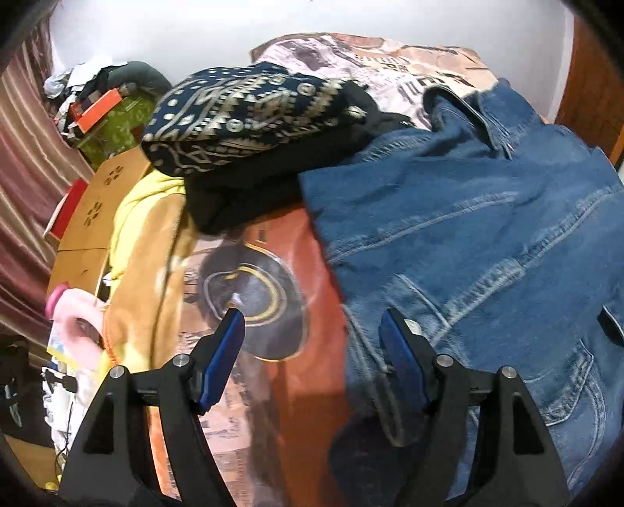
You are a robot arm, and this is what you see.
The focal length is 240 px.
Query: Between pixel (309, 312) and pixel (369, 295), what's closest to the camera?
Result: pixel (369, 295)
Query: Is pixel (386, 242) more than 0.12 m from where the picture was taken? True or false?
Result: true
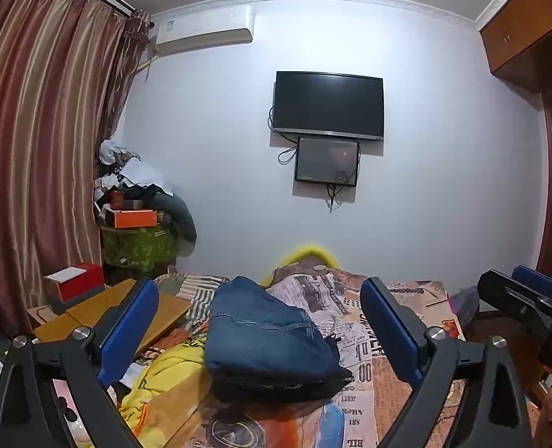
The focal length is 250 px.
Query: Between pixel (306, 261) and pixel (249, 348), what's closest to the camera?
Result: pixel (249, 348)
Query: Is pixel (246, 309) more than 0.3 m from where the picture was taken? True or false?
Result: true
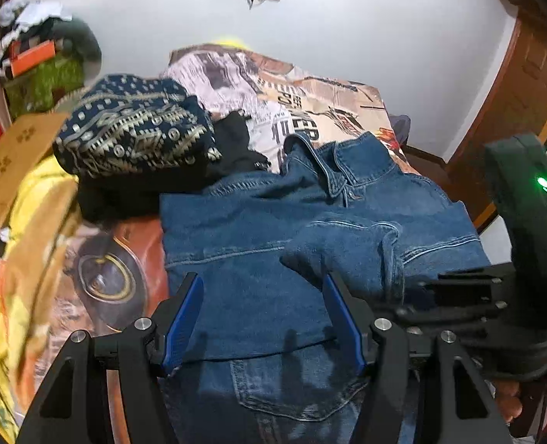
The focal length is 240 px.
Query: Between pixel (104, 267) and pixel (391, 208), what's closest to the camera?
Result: pixel (104, 267)
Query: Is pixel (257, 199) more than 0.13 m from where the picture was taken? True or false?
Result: true
